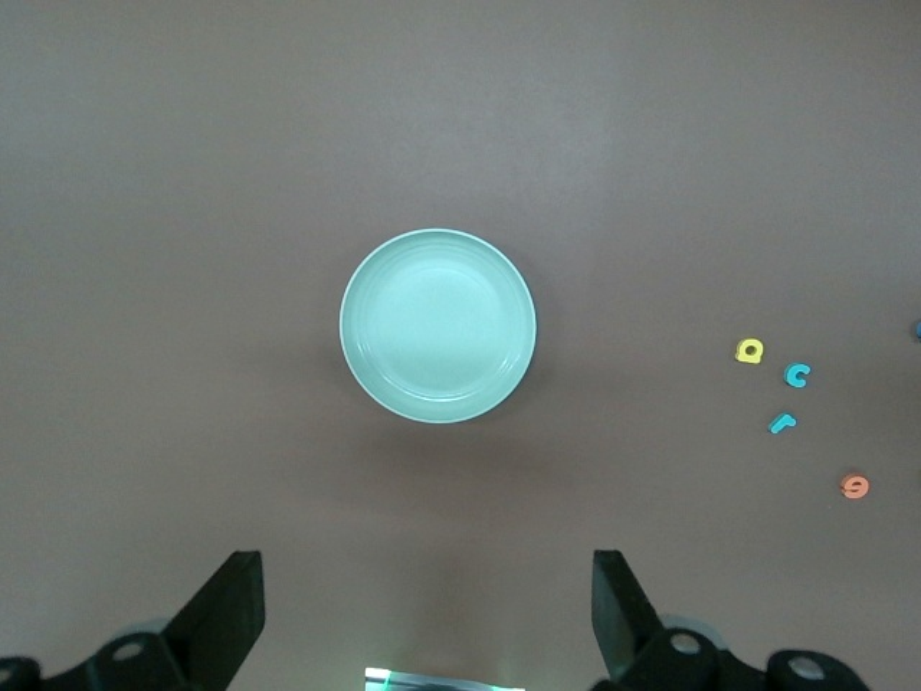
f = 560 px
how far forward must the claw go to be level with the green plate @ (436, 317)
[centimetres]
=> 42.4
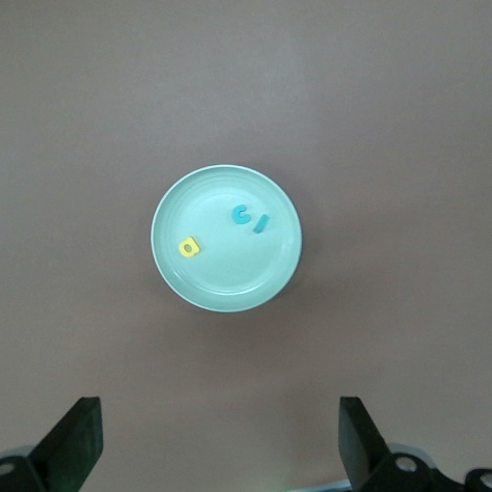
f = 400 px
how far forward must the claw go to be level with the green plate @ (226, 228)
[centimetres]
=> 39.2
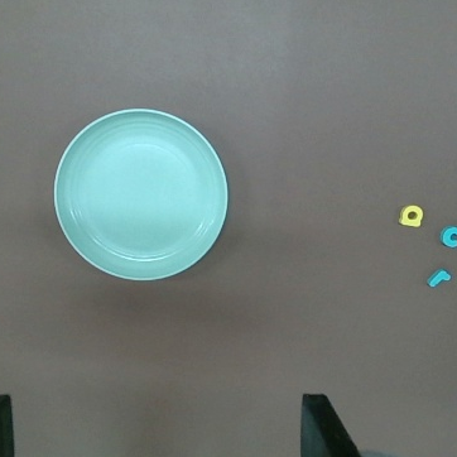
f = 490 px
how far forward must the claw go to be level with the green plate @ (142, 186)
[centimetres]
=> 42.1
